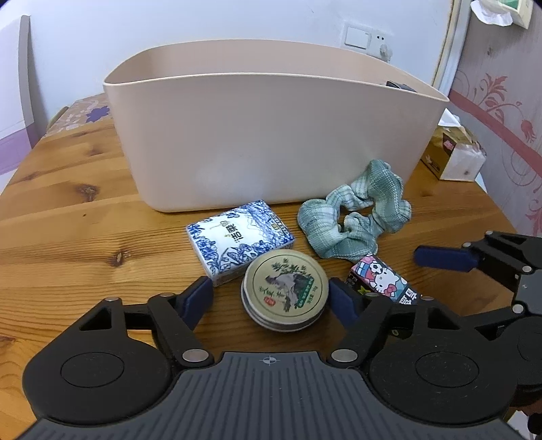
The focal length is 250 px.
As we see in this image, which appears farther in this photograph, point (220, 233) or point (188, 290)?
point (220, 233)

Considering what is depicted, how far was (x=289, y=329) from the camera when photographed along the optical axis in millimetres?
129

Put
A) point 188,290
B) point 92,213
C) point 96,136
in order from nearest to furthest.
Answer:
point 188,290, point 92,213, point 96,136

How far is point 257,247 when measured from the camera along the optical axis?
0.16 meters

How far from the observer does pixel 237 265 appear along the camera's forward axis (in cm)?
15.7

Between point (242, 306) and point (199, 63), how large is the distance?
0.29m

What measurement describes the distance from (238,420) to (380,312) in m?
0.07

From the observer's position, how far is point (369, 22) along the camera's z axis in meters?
0.48

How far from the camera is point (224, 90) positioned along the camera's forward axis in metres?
0.12

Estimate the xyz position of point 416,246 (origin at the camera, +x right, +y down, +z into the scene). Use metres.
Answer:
(0.134, 0.022, 0.205)

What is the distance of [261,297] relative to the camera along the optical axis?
0.431ft

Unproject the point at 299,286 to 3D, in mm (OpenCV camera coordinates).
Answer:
(16, 36, 135)

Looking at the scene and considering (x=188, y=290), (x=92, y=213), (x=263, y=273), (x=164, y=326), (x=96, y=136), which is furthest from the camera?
(x=96, y=136)

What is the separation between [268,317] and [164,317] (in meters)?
0.06

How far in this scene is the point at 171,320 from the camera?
79 millimetres

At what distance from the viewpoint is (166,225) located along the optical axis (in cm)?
19.7

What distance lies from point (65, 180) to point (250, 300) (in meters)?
0.27

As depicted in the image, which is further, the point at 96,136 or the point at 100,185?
the point at 96,136

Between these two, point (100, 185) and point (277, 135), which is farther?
point (100, 185)

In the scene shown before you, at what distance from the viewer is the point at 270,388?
0.05 metres

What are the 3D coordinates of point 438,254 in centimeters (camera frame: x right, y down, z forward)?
(13.5, 2.6, 17.0)

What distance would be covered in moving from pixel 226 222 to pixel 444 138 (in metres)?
0.30

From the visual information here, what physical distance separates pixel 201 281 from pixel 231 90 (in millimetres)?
105
